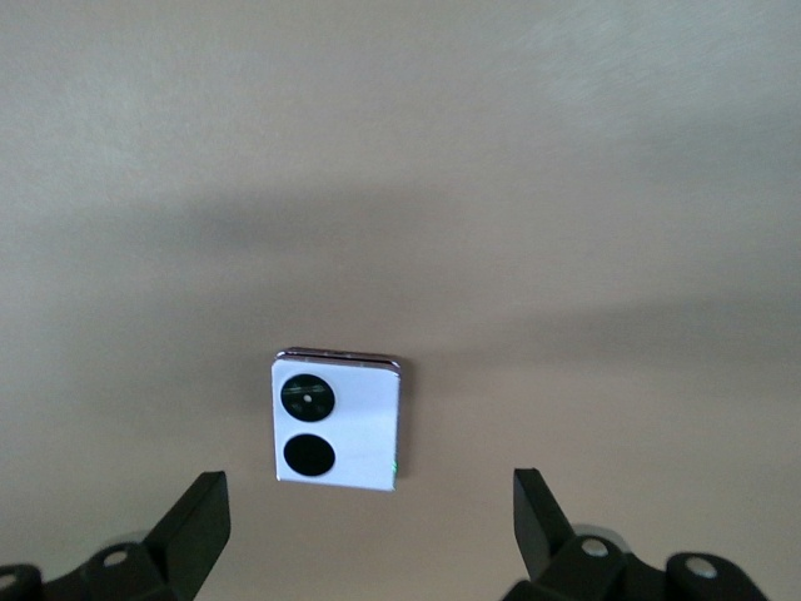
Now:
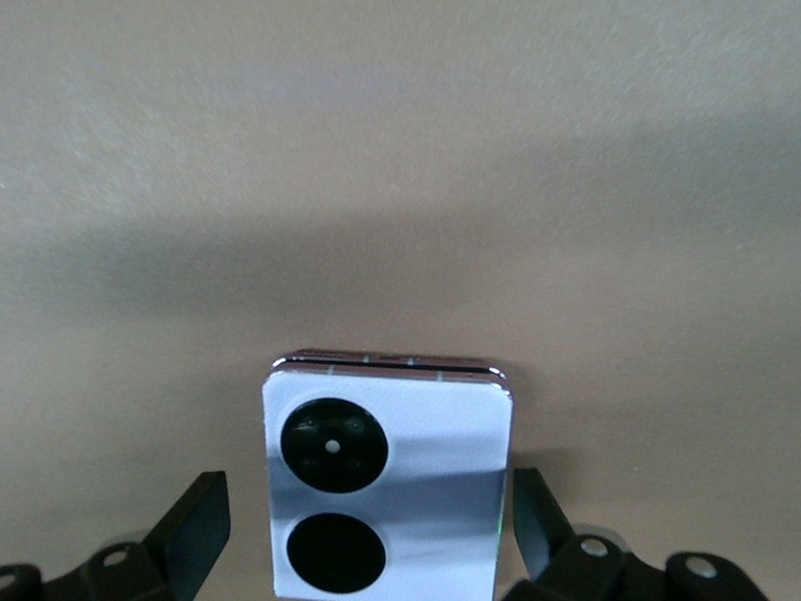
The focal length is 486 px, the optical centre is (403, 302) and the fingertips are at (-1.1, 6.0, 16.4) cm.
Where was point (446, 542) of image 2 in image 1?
[364, 451]
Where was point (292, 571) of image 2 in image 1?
[286, 465]
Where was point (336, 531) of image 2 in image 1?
[309, 443]
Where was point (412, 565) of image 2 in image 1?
[348, 462]
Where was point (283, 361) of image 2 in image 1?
[283, 353]
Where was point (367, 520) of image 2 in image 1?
[326, 438]
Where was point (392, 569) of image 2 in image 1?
[338, 463]
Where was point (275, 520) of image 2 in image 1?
[277, 437]
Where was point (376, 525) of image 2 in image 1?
[330, 440]
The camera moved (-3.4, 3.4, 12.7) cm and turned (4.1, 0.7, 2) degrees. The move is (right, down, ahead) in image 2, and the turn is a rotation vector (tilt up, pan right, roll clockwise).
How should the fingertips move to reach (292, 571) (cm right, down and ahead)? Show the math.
In image 1: (286, 465)
Lens distortion: small
With the camera's turn undone = (286, 465) rotated by (-4.1, -0.7, -2) degrees = (283, 510)
Parallax in y = 510 − 571 = -61 px
Pixels from centre = 510 − 302 = 208 px
Depth = (focal length × move down − pixels from centre × move ahead) / parallax = (486 × 3.4 − 208 × 12.7) / (-61) = (1652.4 − 2641.6) / (-61) = -989.2 / (-61) = 16.2 cm
Right of the camera ≈ -3.8 cm
Down from the camera ≈ 9.1 cm
From the fingertips = (right, down, depth) − fingertips = (-3.8, 9.1, 16.2) − (-1.1, 6.0, 16.4) = (-2.7, 3.1, -0.2) cm
Between the fingers? no
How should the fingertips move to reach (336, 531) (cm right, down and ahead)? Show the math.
In image 1: (309, 443)
Lens distortion: small
With the camera's turn undone = (309, 443) rotated by (-4.1, -0.7, -2) degrees = (306, 485)
Parallax in y = 485 − 531 = -46 px
Pixels from centre = 485 − 302 = 183 px
Depth = (focal length × move down − pixels from centre × move ahead) / parallax = (486 × 3.4 − 183 × 12.7) / (-46) = (1652.4 − 2324.1) / (-46) = -671.7 / (-46) = 14.6 cm
Right of the camera = (x − centre x) × depth / focal length = (336 − 403) × 14.6 / 486 = -2.0 cm
Down from the camera = (y − centre y) × depth / focal length = (531 − 302) × 14.6 / 486 = 6.9 cm
From the fingertips = (right, down, depth) − fingertips = (-2.0, 6.9, 14.6) − (-1.1, 6.0, 16.4) = (-0.9, 0.9, -1.8) cm
Between the fingers? yes
